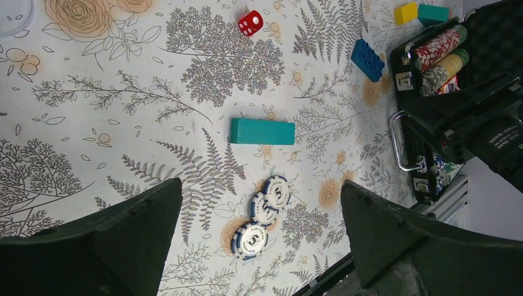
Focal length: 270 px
[request] Test: the teal brick width greater than 36 mm? Write 1 for yes and 0 for no.
[reply] 0
[request] How much is the distance from the red die near (x=250, y=23) to the teal brick near (x=261, y=131) in mm?
[reply] 105 mm
